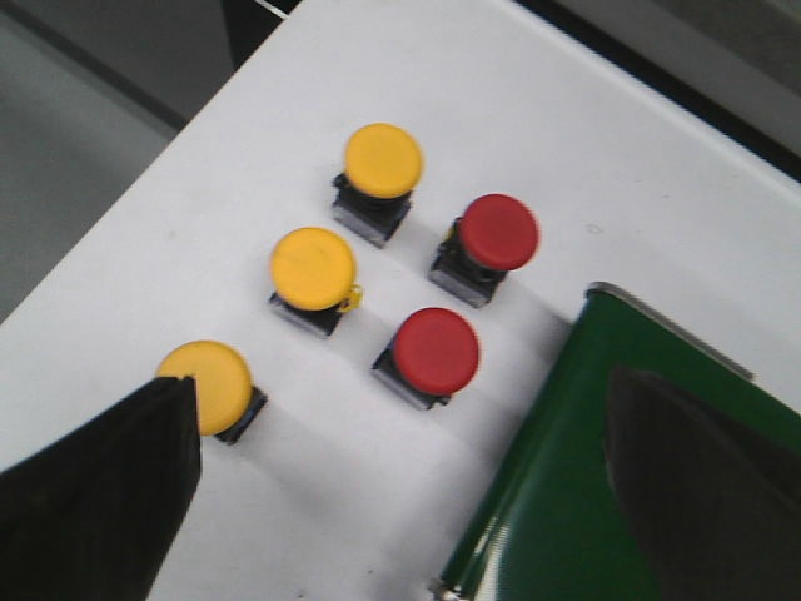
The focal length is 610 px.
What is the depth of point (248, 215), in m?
0.347
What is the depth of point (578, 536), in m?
0.254
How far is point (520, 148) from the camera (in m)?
0.386
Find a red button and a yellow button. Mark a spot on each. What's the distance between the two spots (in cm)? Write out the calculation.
Red button: pixel (434, 351), depth ≈ 26.3 cm
Yellow button: pixel (382, 155), depth ≈ 28.8 cm
Offset across the image ≈ 9.2 cm
Depth offset = 28.8 − 26.3 = 2.5 cm
Distance = √(offset across the image² + depth offset²) = √(9.2² + 2.5²) = 9.5 cm
